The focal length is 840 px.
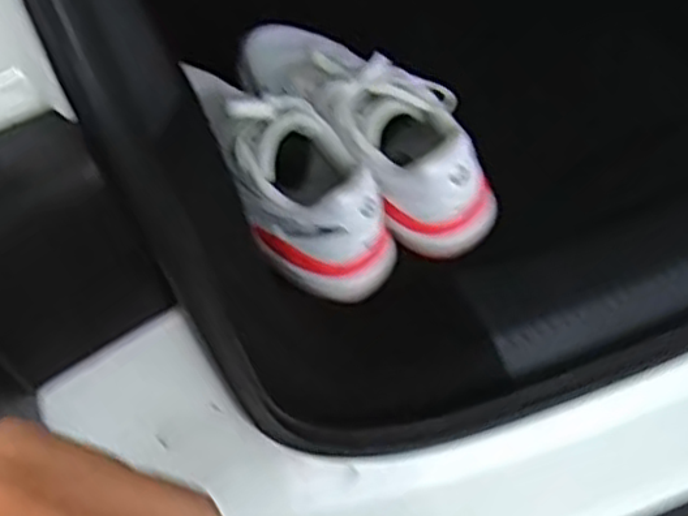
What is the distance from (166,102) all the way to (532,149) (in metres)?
0.48

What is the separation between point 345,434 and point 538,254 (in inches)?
9.09

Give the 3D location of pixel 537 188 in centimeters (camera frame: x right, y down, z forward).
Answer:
(16.9, -6.1, 74.4)

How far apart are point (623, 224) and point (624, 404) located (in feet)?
0.50

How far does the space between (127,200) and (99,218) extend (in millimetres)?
15

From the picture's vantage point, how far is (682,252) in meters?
0.72

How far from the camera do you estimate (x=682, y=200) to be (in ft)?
2.42

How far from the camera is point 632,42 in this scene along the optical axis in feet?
2.59

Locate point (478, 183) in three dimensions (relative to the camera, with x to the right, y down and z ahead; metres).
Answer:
(0.105, -0.058, 0.657)

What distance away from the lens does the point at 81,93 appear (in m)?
0.34

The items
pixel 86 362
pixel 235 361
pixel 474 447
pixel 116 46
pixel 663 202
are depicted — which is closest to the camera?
pixel 116 46

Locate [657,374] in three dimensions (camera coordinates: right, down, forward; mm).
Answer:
(248, 92, 684)

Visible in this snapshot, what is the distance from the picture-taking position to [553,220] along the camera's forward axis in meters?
0.73

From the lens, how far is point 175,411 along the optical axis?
499 mm

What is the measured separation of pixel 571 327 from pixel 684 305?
9.4cm

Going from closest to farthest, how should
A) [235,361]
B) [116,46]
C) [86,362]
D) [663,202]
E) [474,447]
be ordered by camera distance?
[116,46]
[86,362]
[235,361]
[474,447]
[663,202]

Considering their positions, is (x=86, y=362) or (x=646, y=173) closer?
(x=86, y=362)

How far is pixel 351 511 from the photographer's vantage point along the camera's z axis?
2.156ft

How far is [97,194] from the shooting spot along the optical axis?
36.0 cm

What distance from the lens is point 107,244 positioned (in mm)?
379

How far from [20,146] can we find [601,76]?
585 millimetres

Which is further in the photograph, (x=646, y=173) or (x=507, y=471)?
(x=646, y=173)

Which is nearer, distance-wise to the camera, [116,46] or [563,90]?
[116,46]
